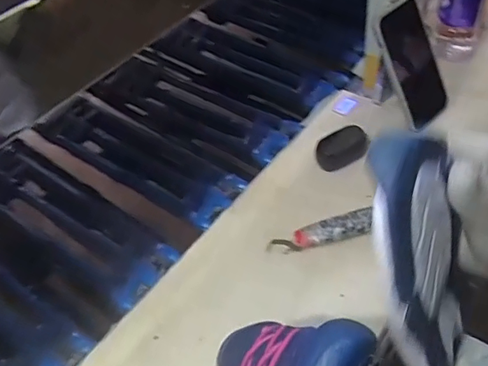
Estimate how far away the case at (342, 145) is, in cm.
64.2
